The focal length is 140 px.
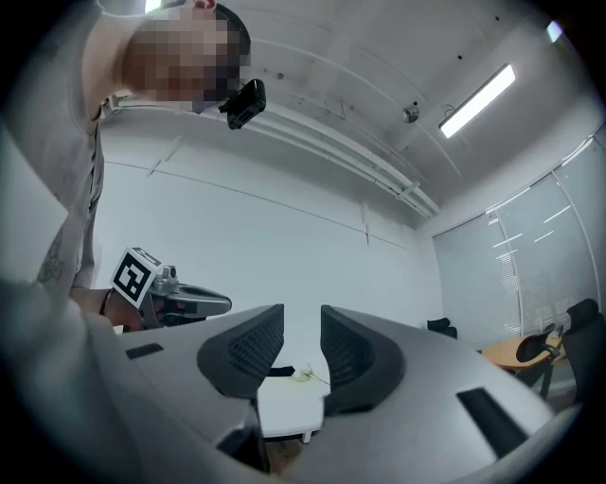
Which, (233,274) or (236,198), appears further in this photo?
(236,198)

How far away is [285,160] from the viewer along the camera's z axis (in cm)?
153.2

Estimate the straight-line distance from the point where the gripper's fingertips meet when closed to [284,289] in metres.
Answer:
0.989

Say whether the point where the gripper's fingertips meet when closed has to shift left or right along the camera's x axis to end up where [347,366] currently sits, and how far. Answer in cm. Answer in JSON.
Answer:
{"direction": "right", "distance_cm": 3.4}

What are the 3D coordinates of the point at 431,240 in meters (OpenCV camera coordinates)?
(2.049, 0.020, 1.862)

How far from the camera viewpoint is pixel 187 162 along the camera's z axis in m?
1.023

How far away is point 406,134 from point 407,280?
80.80 inches

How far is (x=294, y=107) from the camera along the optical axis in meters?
1.407

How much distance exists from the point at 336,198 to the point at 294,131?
0.855m

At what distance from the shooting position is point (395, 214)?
211.4 centimetres

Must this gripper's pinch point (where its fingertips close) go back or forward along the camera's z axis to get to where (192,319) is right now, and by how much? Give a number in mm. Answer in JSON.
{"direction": "forward", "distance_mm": 67}

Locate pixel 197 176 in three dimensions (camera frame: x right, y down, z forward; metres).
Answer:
(-0.945, -0.559, 1.029)

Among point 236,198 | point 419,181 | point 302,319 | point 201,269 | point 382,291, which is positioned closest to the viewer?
point 201,269

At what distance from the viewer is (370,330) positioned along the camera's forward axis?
0.215 feet

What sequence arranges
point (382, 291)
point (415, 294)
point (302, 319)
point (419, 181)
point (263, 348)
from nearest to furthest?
point (263, 348)
point (302, 319)
point (382, 291)
point (415, 294)
point (419, 181)

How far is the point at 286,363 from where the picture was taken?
82.4 centimetres

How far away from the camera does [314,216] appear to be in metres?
1.403

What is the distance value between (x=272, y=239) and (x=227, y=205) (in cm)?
46.7

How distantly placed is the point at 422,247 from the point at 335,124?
2.316 metres

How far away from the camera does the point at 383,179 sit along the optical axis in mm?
1503

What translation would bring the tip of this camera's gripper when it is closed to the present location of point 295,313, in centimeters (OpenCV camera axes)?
(-5.6, 50.2, 88.9)

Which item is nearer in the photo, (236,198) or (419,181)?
(236,198)

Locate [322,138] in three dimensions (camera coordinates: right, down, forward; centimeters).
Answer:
(17.0, -95.3, 117.8)

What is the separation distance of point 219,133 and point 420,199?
2.817m

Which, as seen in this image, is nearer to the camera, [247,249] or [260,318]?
[260,318]

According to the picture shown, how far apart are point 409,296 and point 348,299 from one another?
103.8 centimetres

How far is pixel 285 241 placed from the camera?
1.178 m
